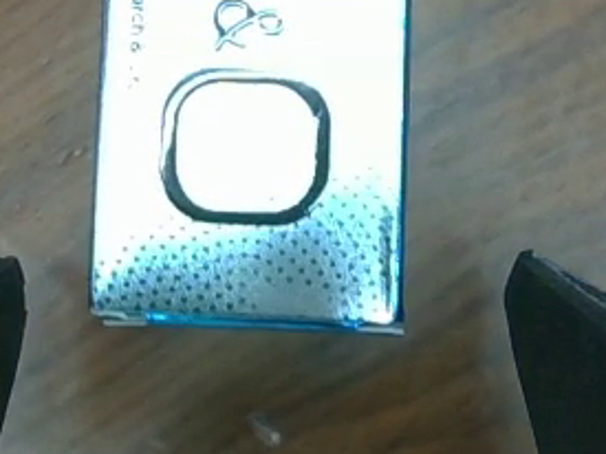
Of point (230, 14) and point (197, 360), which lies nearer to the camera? point (230, 14)
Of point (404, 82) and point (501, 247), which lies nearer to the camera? point (404, 82)
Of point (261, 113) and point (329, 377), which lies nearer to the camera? point (261, 113)
